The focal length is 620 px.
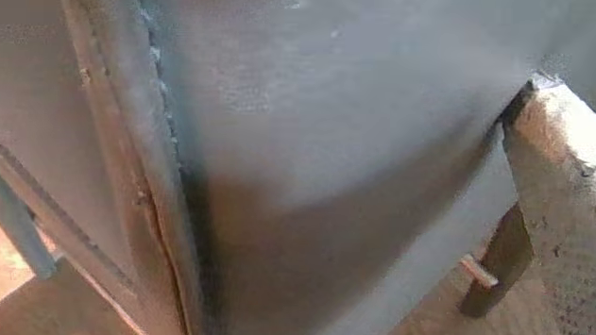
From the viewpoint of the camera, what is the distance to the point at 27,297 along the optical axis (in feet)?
2.419

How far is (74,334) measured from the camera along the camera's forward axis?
722 mm

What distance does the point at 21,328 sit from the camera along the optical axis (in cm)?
71.6

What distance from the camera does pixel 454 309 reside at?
78.3 cm
